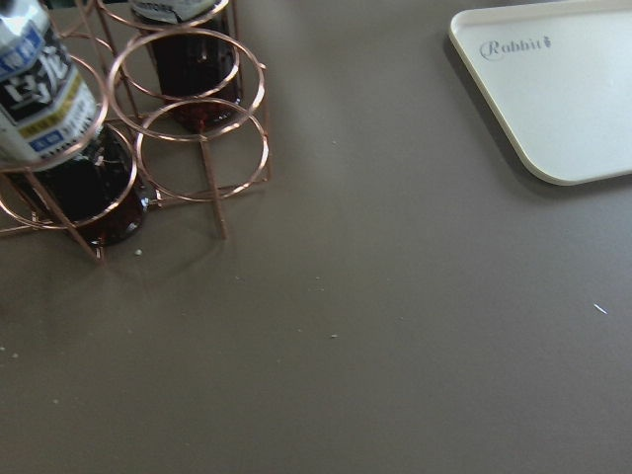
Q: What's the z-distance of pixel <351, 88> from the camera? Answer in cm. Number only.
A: 43.3
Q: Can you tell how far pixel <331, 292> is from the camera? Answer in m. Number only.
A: 0.335
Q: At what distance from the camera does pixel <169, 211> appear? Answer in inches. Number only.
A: 13.9
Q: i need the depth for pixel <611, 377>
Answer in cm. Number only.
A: 32.2
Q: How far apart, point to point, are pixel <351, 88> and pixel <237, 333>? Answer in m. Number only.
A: 0.253
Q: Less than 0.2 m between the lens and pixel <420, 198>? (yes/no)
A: no
